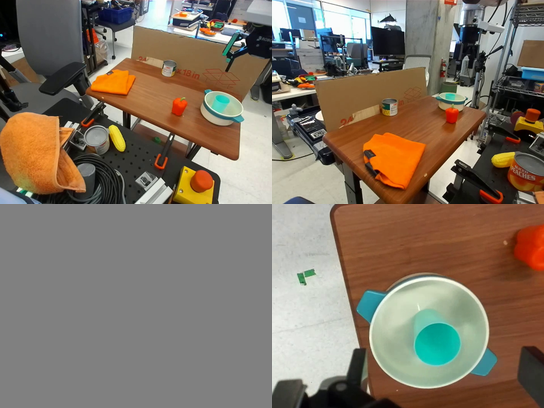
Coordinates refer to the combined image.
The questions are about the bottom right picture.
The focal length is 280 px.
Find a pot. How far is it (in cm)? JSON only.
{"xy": [392, 342], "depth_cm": 34.8}
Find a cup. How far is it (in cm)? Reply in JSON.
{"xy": [438, 342], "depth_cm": 29.3}
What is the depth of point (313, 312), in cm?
112.2
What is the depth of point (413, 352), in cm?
34.7
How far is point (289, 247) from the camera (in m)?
1.045
